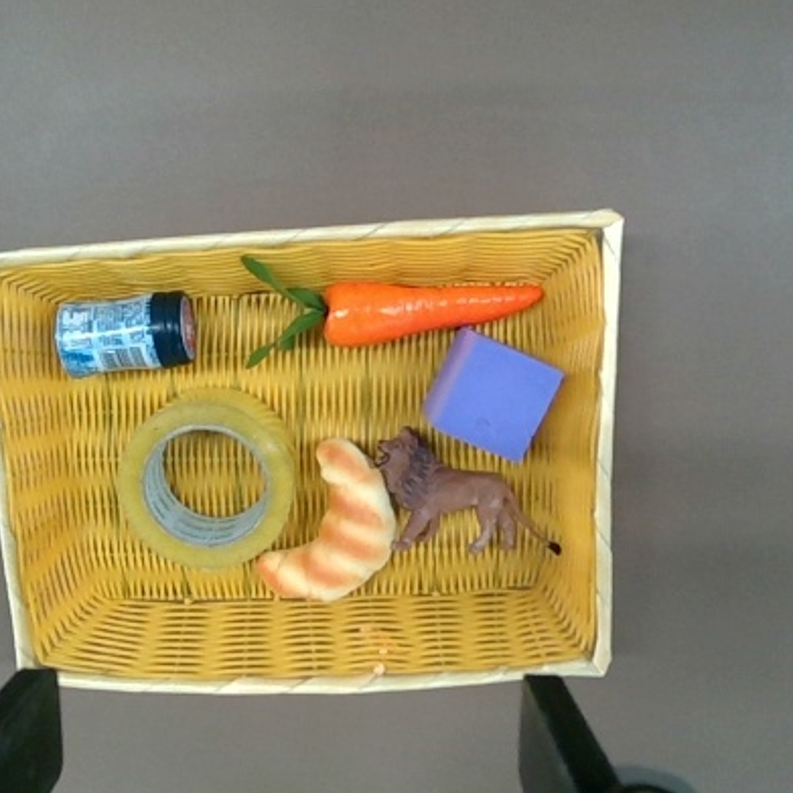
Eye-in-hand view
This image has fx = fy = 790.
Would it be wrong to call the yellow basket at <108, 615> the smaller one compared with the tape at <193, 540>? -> Yes
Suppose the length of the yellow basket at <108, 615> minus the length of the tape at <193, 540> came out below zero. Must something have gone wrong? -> Yes
